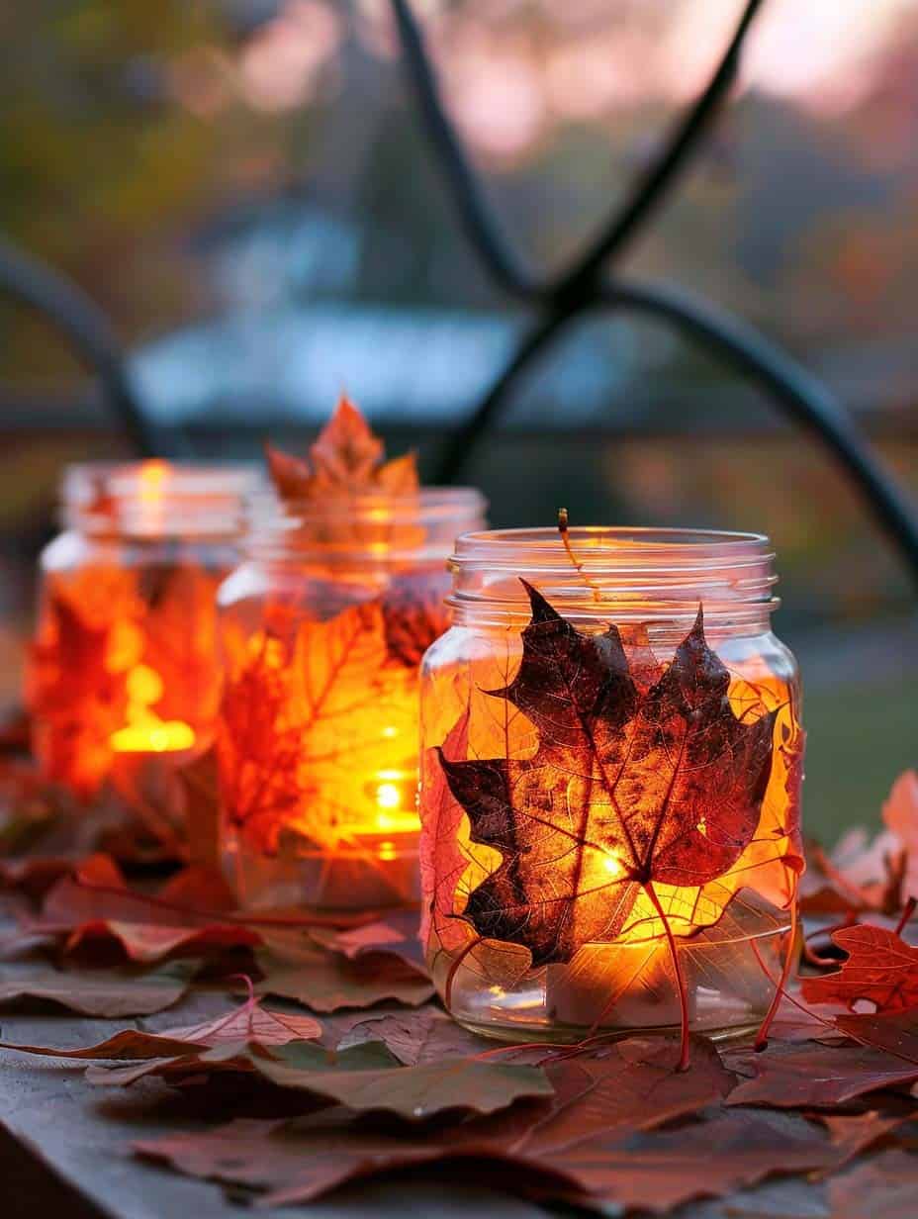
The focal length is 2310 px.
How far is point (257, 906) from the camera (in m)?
0.700
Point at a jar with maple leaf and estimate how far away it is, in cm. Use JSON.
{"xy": [611, 783], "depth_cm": 55.3}
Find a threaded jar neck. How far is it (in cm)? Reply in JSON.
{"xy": [614, 574], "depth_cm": 58.2}
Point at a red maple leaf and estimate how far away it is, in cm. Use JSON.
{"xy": [608, 790], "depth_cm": 55.3}
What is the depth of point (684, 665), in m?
0.555
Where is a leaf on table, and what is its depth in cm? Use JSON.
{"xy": [335, 1156], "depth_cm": 51.2}
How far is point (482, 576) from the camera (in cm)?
60.2
